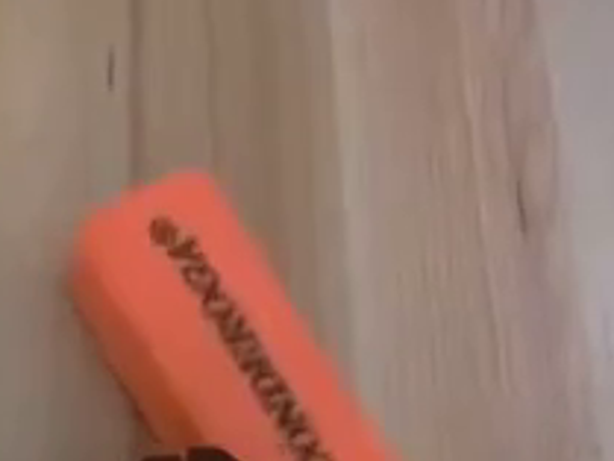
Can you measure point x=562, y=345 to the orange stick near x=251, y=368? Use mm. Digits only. 63
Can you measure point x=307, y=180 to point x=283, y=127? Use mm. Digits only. 9
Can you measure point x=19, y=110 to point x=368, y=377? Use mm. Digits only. 60
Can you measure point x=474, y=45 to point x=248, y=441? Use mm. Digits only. 90
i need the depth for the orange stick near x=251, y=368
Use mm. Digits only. 112
